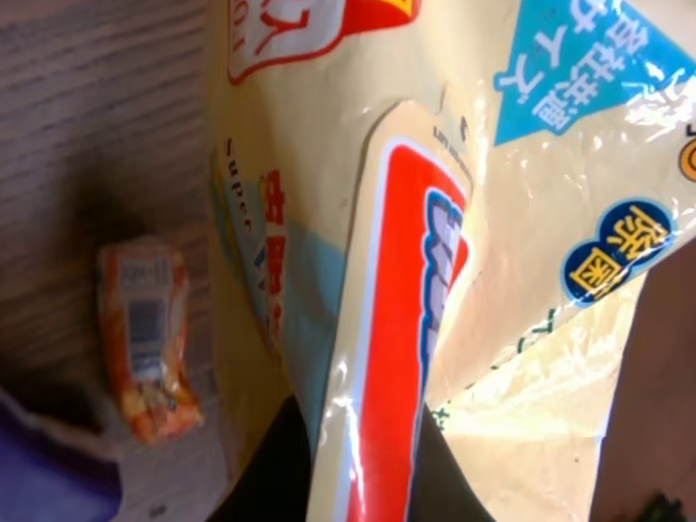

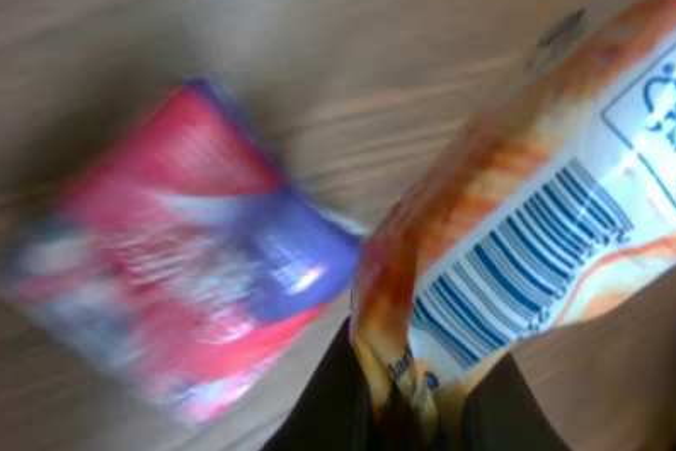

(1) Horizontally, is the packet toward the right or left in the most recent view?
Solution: Left.
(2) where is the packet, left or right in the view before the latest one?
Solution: Left.
